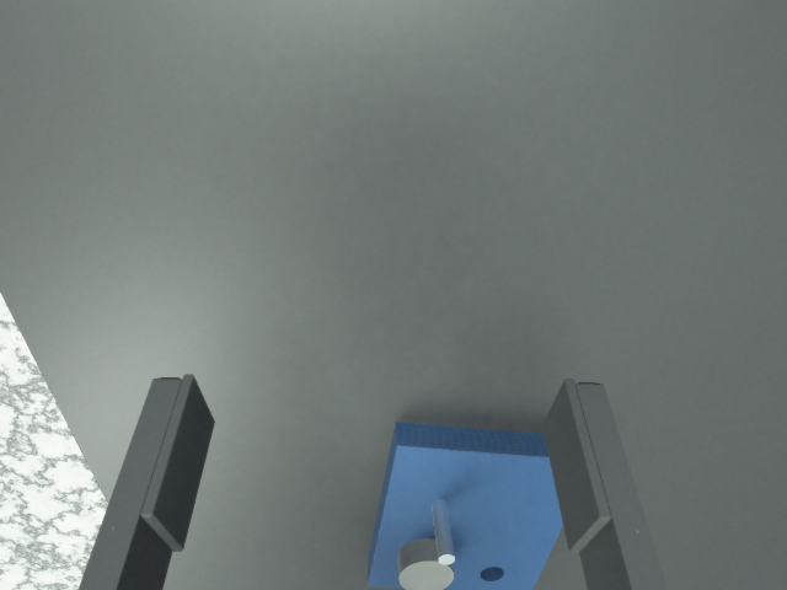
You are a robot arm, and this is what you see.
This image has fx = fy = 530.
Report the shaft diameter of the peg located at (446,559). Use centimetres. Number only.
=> 0.7
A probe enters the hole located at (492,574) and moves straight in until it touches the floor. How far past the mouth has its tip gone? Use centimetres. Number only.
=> 0.7
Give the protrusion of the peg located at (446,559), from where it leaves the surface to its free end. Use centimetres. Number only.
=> 2.7
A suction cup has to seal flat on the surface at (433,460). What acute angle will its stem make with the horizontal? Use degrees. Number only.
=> 90
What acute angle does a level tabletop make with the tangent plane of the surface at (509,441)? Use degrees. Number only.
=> 90
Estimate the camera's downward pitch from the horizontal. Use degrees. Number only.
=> 60
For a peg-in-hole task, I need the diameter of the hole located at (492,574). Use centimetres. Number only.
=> 1.2
